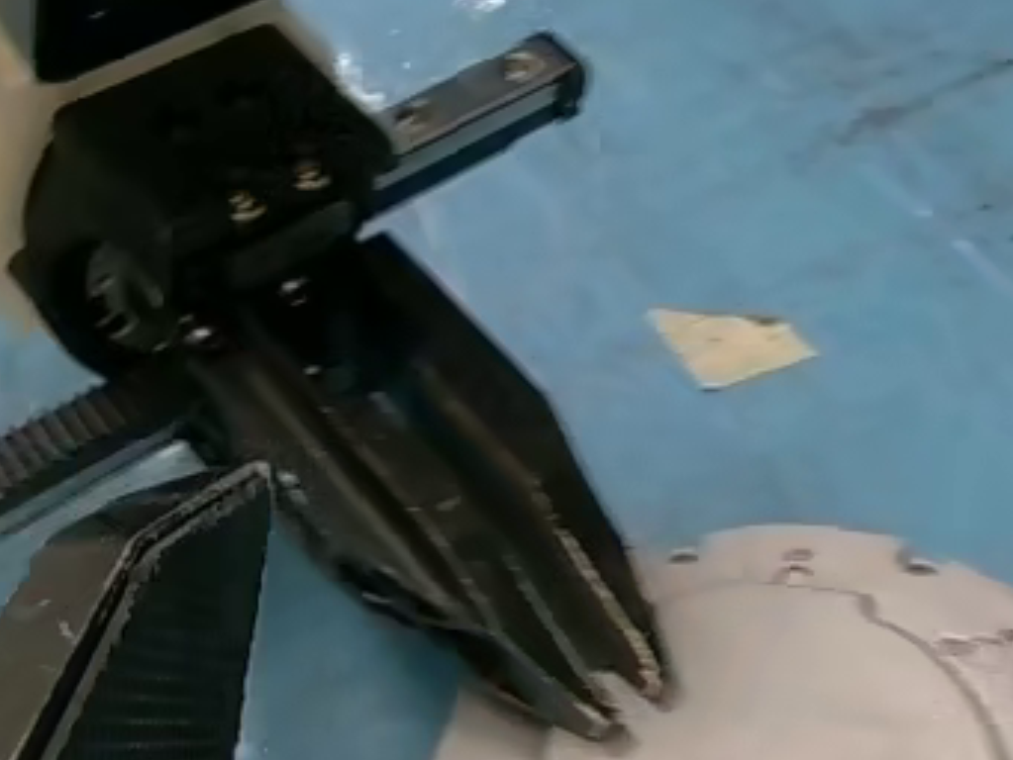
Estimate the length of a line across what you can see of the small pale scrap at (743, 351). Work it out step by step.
Actual span ≈ 3.0 cm
Edges: (673, 347), (812, 356)
Span in pixels = √((812 − 673)² + (356 − 347)²) = 139 px
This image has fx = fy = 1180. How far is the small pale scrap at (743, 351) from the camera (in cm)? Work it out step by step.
Depth = focal length × actual span ÷ span in pixels = 1180 × 3.0 ÷ 139 = 25.5 cm
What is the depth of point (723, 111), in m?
0.316
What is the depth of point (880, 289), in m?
0.262
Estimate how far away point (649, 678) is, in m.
0.149
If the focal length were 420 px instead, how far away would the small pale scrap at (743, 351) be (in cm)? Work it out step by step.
Depth = focal length × actual span ÷ span in pixels = 420 × 3.0 ÷ 139 = 9.1 cm
